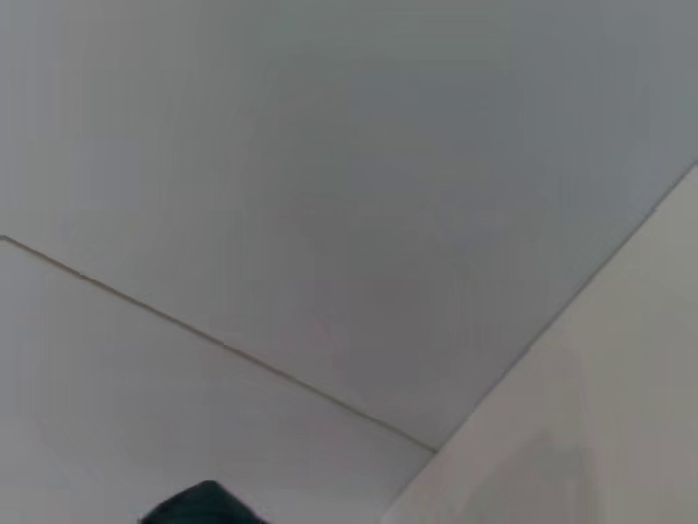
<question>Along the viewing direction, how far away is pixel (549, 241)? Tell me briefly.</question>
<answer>The z-distance from the camera to pixel (549, 241) is 0.407 m.</answer>
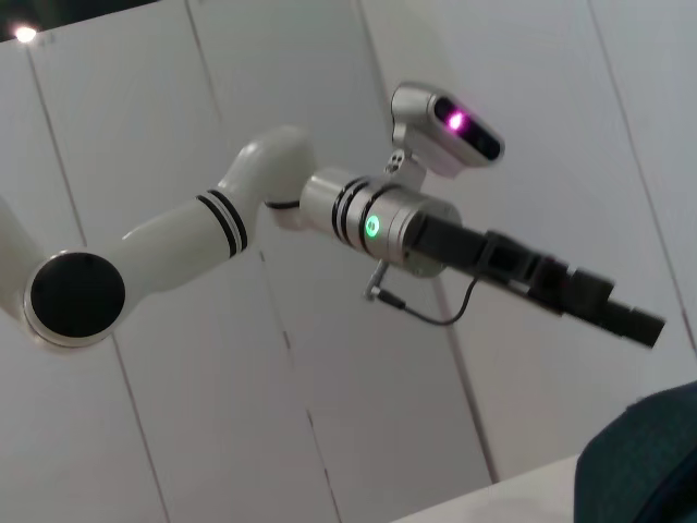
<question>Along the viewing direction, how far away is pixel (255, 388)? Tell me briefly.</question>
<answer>The z-distance from the camera to pixel (255, 388) is 1.498 m.</answer>
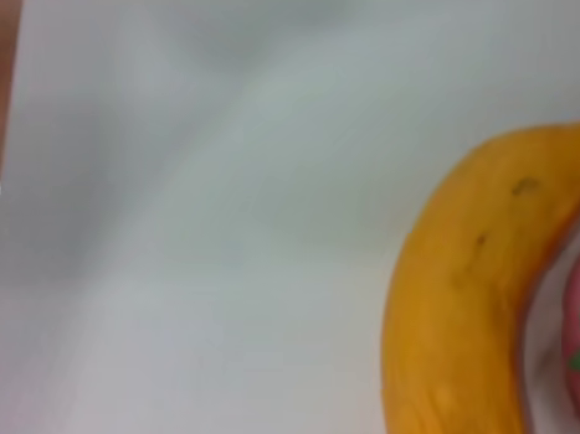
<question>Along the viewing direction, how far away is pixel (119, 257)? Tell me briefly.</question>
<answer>The z-distance from the camera to pixel (119, 257) is 0.226 m.</answer>
